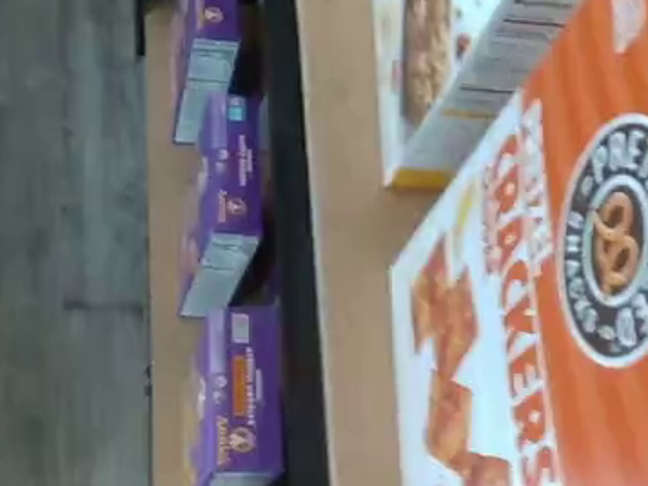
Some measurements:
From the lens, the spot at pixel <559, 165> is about 27 centimeters away.
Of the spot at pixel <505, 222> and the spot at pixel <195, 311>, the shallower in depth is the spot at pixel <505, 222>.
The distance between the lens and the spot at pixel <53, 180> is 120 centimeters.
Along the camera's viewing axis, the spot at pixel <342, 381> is 40 centimeters out.
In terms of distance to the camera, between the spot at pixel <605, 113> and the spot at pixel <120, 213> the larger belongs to the spot at pixel <120, 213>.
